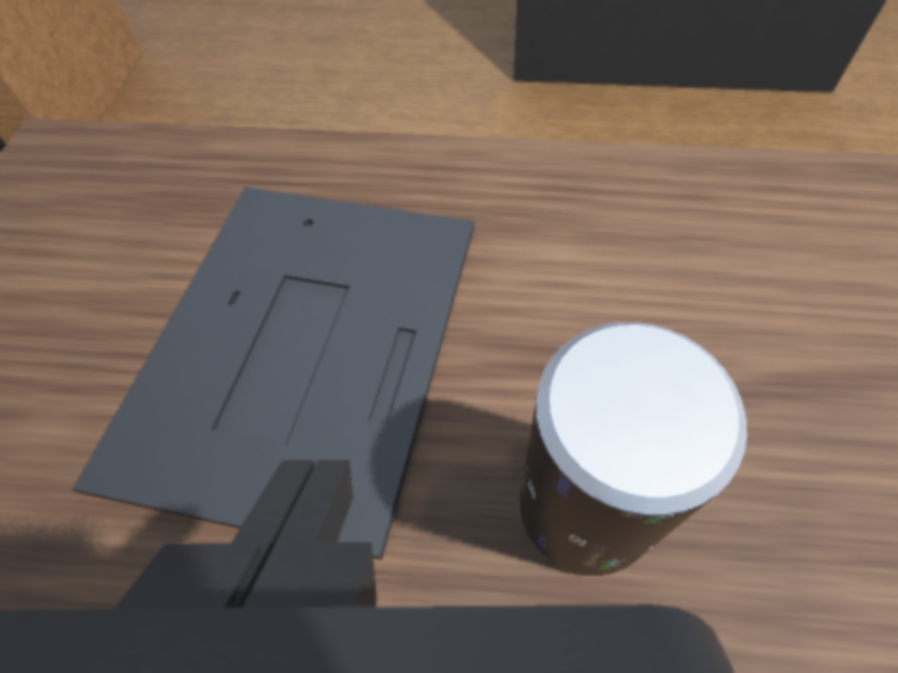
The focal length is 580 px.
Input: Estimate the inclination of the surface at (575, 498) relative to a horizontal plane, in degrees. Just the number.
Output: 90
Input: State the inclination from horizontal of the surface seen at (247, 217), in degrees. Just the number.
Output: 0
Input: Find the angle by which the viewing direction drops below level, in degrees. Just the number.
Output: 59
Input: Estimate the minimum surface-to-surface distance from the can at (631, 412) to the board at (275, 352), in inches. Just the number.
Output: 2.3
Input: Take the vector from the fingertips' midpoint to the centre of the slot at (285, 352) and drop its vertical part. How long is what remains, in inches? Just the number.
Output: 5.4
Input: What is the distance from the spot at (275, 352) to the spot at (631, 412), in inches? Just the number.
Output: 8.7
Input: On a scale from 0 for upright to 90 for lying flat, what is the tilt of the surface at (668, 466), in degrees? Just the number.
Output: 90
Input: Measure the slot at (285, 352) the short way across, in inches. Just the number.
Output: 1.7
